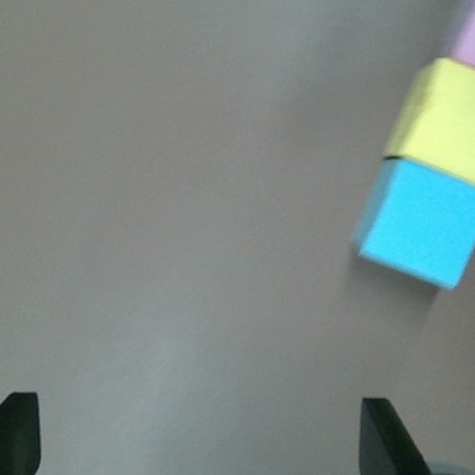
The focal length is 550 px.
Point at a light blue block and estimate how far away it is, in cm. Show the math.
Position in the image: (423, 220)
Endpoints: (404, 270), (443, 173)
Size in the image = sqrt((443 - 404)**2 + (270 - 173)**2) = 105 px
Real size ~ 6.0 cm
Depth = focal length * real size / size in the image = 550 * 6.0 / 105 = 31.4 cm
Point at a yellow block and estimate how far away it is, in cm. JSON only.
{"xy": [467, 121], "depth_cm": 30.6}
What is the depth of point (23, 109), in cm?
39.7
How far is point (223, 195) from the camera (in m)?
0.39
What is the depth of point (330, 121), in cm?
37.2
